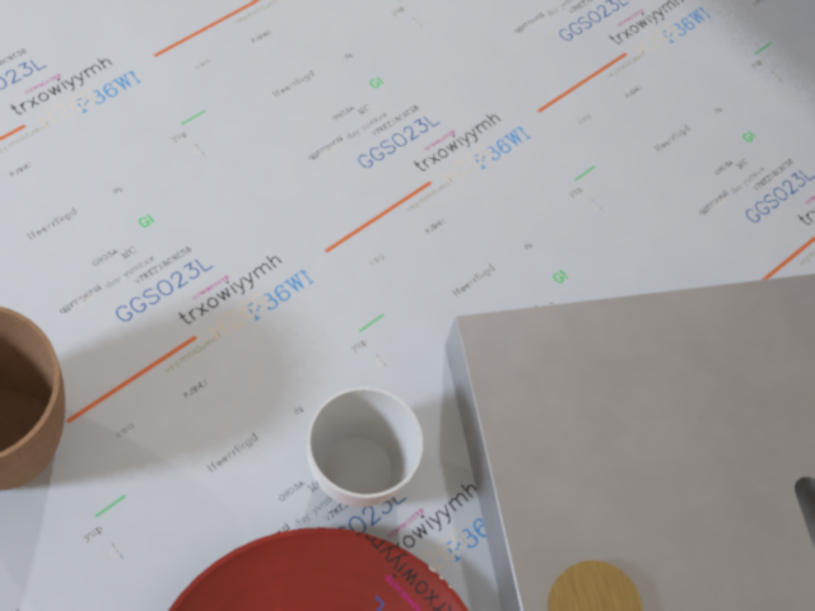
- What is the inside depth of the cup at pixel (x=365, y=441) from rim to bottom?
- 45 millimetres
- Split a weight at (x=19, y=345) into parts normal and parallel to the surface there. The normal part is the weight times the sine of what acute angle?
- 7 degrees
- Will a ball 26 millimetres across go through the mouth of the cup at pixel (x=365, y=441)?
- Yep
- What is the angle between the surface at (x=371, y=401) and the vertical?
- 6 degrees
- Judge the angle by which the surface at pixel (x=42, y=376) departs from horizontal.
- 79 degrees
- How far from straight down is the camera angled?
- 27 degrees
